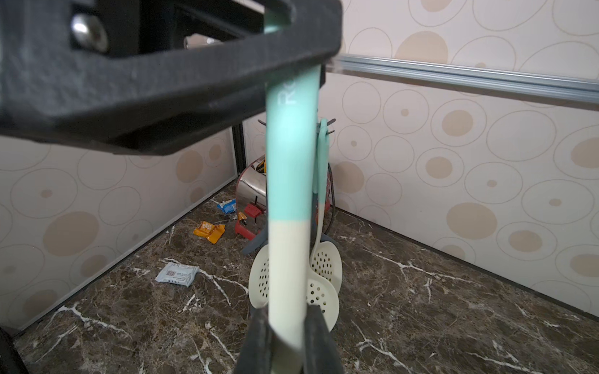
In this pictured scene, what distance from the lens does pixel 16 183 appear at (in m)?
0.44

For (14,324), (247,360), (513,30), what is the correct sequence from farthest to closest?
(14,324) > (513,30) > (247,360)

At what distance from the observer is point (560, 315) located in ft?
1.87

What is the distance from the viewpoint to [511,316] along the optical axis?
561 millimetres

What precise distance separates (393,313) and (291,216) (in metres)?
0.56

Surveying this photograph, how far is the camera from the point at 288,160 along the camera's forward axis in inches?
3.22

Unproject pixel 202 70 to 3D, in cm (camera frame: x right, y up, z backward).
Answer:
(-2.4, 2.7, -5.9)

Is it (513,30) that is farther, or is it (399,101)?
(399,101)

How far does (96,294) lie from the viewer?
537 mm

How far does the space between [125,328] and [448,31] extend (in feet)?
2.83

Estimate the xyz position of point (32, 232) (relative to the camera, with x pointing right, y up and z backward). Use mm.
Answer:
(-559, -88, -480)

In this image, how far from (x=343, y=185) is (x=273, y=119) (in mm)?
735

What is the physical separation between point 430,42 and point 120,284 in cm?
85.8

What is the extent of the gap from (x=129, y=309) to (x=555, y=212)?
94.3cm

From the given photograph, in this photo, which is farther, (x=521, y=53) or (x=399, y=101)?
(x=399, y=101)

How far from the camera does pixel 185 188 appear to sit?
798 millimetres

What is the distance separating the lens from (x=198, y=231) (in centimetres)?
68.5

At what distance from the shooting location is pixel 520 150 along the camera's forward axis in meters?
0.53

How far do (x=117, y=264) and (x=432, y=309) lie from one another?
2.540 ft

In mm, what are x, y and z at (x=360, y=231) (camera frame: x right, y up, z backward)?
(179, -122, -735)

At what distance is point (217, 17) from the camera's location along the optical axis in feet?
0.30

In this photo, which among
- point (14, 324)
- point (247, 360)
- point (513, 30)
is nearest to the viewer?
point (247, 360)

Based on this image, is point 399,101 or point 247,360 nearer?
point 247,360
